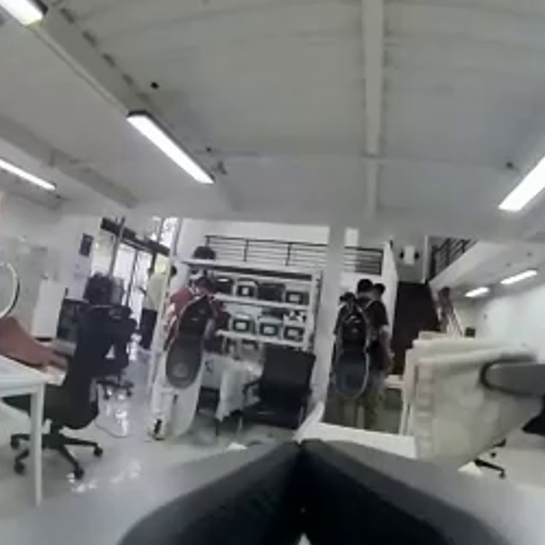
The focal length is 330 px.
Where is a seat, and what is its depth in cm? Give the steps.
Position in the image: (280, 391)
Opposite edges: (256, 381), (309, 392)
Apparent span = sqrt((309 - 256)^2 + (392 - 381)^2) = 54 px
Real span: about 50.3 cm
Distance = focal length * real span / apparent span = 330 * 50.3 / 54 = 307.4 cm
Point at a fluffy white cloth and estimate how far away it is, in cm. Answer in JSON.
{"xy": [454, 417], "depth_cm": 30.0}
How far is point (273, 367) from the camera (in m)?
3.027
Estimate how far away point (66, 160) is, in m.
3.621
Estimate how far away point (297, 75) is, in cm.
204.9
